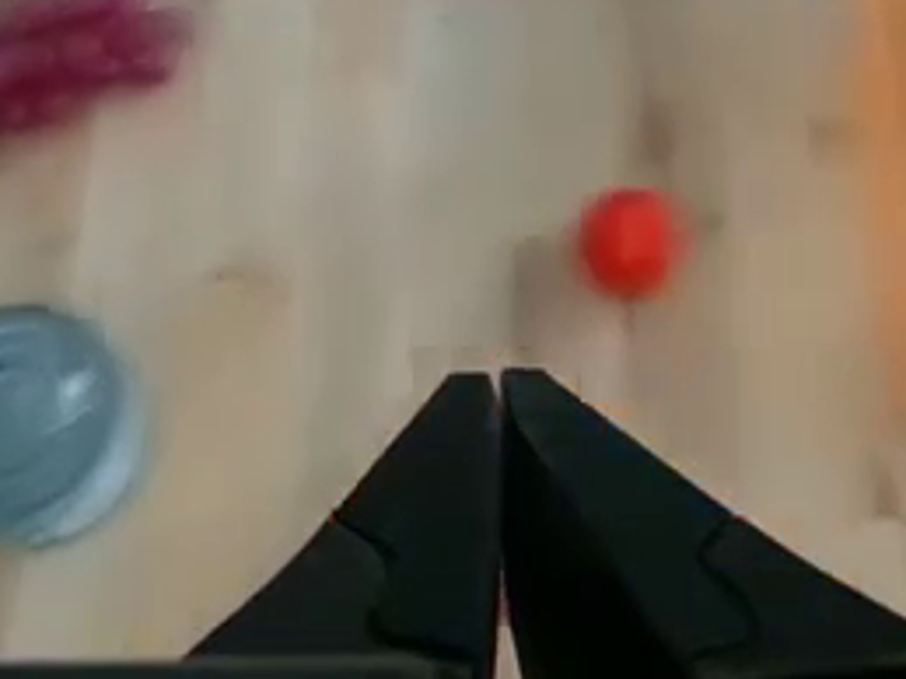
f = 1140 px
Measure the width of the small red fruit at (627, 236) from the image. 3.5 cm
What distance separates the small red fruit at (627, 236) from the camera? 40.3 cm
